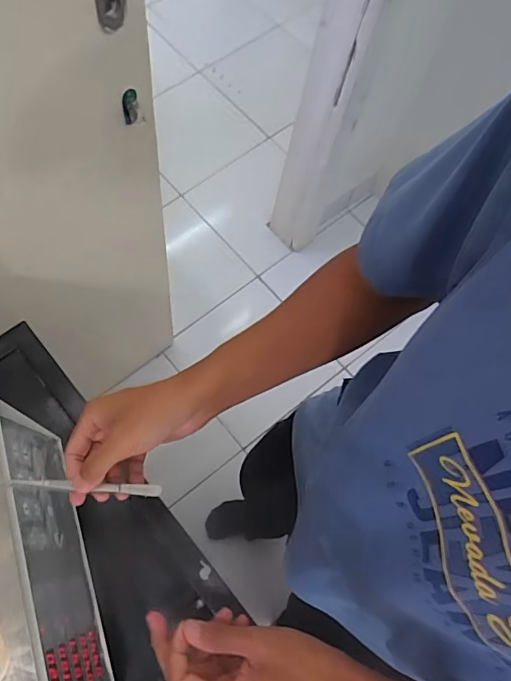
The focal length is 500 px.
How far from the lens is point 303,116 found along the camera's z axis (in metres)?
1.352

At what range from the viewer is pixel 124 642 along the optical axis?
62.2 centimetres

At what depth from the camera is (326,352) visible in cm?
46.4

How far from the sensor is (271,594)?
1213 mm

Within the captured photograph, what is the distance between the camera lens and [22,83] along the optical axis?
0.605m

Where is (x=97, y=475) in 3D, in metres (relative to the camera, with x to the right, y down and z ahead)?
(-0.128, 0.111, 0.388)

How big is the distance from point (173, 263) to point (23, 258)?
820mm

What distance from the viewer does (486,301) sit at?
27.6 cm

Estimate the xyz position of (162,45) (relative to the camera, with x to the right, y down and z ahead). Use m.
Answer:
(-0.375, -1.140, 2.086)

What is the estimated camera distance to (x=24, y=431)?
556 millimetres

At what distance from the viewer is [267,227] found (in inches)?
70.40

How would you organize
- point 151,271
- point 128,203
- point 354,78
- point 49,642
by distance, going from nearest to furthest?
point 49,642, point 128,203, point 151,271, point 354,78

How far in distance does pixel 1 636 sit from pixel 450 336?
1.310 feet

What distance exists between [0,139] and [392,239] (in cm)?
54.1

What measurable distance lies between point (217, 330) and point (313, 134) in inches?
24.10

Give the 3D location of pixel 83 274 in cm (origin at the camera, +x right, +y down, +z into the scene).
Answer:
(-32.1, -12.1, 92.1)

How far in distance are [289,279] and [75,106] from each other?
113.8cm

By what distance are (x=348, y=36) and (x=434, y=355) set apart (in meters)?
1.105

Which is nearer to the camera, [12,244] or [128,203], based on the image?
[12,244]

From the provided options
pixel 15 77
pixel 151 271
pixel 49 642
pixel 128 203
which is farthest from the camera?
pixel 151 271

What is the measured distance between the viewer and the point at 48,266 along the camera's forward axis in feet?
2.810

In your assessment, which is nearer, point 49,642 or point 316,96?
point 49,642

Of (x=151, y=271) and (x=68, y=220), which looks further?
(x=151, y=271)
